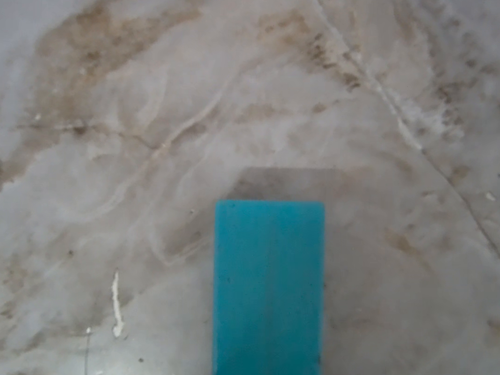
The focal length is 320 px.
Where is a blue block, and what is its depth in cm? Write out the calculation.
Location: (268, 254)
Edge pixels: (214, 350), (320, 352)
Apparent size = sqrt((320 - 214)**2 + (352 - 350)**2) = 106 px
Actual size ~ 2.8 cm
Depth = focal length * actual size / apparent size = 320 * 2.8 / 106 = 8.5 cm
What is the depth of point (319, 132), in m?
0.096
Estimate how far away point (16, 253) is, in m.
0.095
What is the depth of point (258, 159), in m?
0.096
